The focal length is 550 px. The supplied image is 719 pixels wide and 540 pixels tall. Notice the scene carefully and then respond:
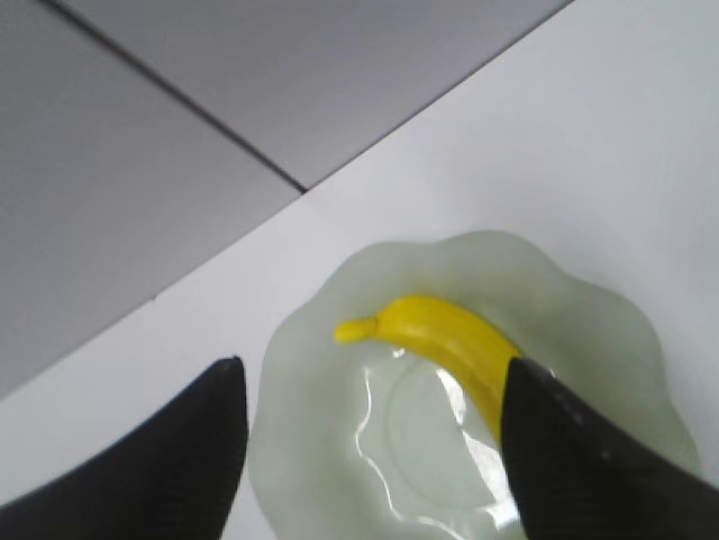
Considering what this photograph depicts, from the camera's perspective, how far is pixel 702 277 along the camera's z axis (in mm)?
311

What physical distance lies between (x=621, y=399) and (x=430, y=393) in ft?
0.35

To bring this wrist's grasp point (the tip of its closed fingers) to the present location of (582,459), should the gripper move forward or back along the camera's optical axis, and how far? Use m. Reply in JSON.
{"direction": "back", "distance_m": 0.040}

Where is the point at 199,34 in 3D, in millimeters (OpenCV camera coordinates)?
(-65, -86, 225)

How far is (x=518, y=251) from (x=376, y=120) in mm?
121

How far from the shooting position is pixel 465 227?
0.35m

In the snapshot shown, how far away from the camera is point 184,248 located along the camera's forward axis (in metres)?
0.36

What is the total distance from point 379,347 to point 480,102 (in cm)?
17.2

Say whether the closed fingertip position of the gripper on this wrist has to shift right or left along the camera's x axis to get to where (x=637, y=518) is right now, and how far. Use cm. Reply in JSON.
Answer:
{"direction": "right", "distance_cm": 3.0}

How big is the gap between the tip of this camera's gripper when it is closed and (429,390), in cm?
22.7

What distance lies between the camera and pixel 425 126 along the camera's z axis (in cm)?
37.3

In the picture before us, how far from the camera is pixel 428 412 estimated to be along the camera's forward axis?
0.34 m

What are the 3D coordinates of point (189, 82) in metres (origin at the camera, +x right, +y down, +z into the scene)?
(-0.075, -0.073, 0.245)

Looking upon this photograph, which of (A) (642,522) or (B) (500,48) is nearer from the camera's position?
(A) (642,522)

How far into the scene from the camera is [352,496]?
323mm

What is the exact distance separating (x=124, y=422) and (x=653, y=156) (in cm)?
39.0

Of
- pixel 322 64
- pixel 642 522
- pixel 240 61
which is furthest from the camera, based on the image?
pixel 322 64

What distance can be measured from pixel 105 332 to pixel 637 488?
0.41 m

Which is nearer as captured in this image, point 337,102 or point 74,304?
point 337,102

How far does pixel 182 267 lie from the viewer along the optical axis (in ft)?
1.26

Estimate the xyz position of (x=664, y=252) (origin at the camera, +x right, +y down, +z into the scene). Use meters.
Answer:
(0.174, 0.002, 0.319)

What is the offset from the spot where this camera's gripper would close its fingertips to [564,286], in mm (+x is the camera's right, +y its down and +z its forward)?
(100, -16, 159)

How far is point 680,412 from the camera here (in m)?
0.30

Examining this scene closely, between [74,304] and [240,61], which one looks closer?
[240,61]

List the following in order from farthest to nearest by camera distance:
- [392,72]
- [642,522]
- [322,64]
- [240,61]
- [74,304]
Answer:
[74,304]
[392,72]
[322,64]
[240,61]
[642,522]

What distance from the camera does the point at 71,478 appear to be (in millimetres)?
74

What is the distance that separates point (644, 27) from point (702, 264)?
0.15 meters
